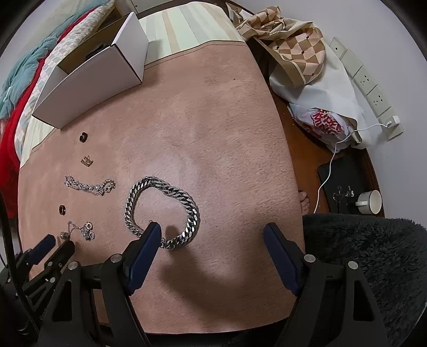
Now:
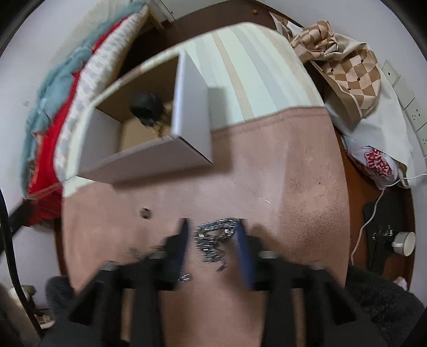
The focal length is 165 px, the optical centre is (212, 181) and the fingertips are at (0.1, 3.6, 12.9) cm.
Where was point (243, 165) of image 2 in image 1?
[167, 78]
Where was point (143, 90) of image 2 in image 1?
[97, 46]
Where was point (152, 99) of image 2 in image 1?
[102, 46]
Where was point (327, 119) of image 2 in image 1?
[245, 47]
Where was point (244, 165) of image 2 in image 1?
[167, 78]
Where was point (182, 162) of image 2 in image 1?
[117, 83]
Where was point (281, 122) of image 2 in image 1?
[201, 49]
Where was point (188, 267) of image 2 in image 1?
[113, 173]
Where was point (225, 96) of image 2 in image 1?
[160, 44]
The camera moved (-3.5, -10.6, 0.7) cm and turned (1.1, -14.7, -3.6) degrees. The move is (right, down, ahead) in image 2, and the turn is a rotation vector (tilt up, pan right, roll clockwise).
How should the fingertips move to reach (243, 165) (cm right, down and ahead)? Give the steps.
Match in image 1: (167, 78)
Lens distortion: too large to triangulate
Estimated depth ≈ 16.6 cm
Right of the camera = (x - centre x) * depth / focal length = (243 - 212) * 16.6 / 165 = 3.1 cm
Down from the camera = (y - centre y) * depth / focal length = (165 - 181) * 16.6 / 165 = -1.6 cm
Offset = (right, down, depth) - fingertips = (3.1, -1.6, 16.6) - (0.1, 3.6, 12.9) = (3.0, -5.2, 3.7) cm
Would closing now pinch that exact spot? no
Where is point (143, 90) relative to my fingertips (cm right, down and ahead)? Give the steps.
Match in image 1: (97, 46)
Lens distortion: too large to triangulate
Estimated depth ≈ 19.2 cm
Right of the camera ≈ -9.7 cm
Down from the camera ≈ -12.8 cm
Offset = (right, down, depth) - fingertips = (-9.7, -12.8, 19.2) - (0.1, 3.6, 12.9) = (-9.8, -16.4, 6.3) cm
Would closing now pinch that exact spot? no
